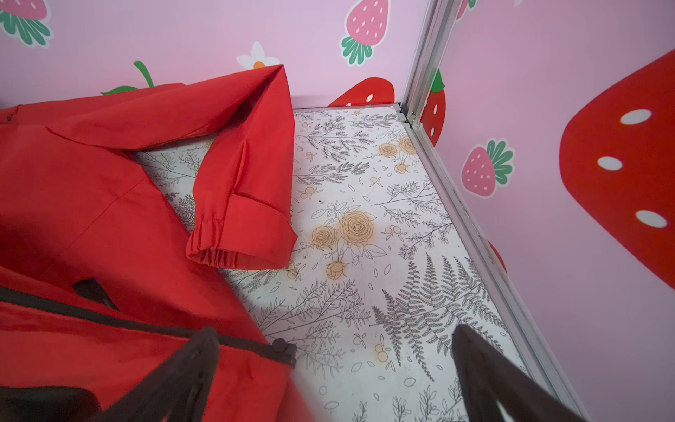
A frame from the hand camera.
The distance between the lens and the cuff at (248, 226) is 21 cm.
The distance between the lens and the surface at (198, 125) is 29 cm.
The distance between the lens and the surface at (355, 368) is 20 cm.
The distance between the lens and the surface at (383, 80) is 43 cm.
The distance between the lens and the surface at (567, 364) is 23 cm.
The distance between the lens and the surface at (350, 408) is 19 cm.
